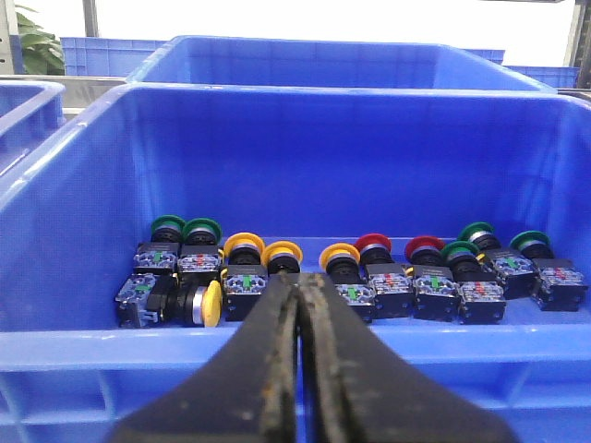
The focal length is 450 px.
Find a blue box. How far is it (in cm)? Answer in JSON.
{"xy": [212, 60], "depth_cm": 70.8}
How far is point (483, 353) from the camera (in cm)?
14.2
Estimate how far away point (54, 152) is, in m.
0.266
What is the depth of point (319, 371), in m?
0.077
